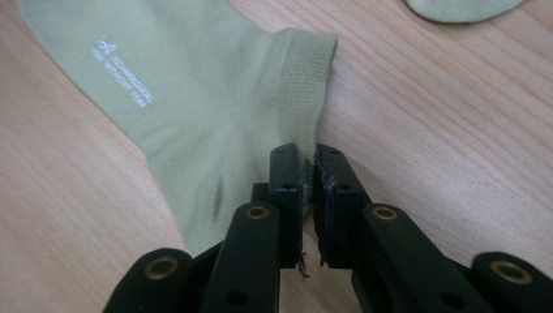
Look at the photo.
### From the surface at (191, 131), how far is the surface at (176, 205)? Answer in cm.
3.2 cm

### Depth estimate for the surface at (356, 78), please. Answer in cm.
12.2 cm

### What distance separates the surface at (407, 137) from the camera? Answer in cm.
11.5 cm

